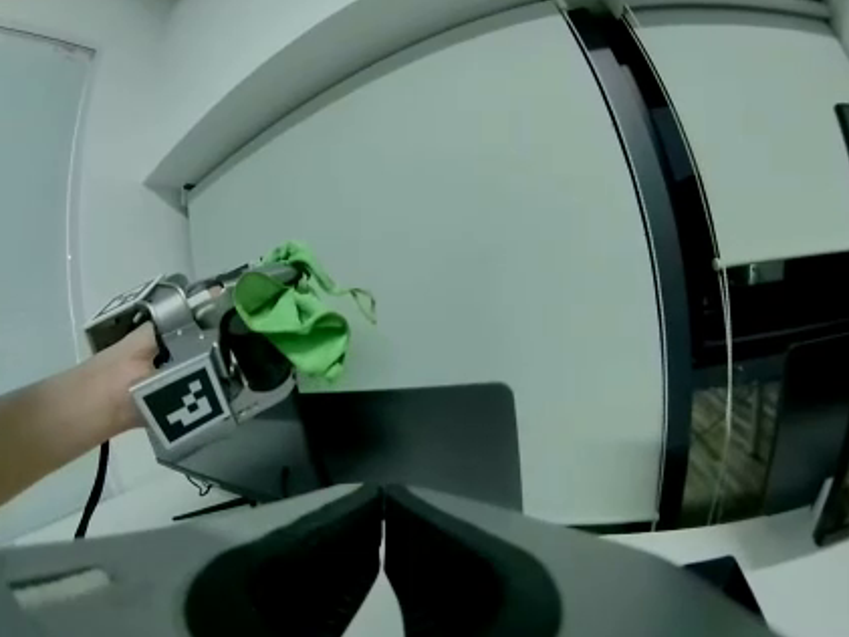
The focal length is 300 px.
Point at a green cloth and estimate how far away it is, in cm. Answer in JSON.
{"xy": [293, 317], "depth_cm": 23.5}
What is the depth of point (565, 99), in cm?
44.5
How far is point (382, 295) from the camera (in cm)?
66.3
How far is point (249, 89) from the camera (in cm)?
62.6
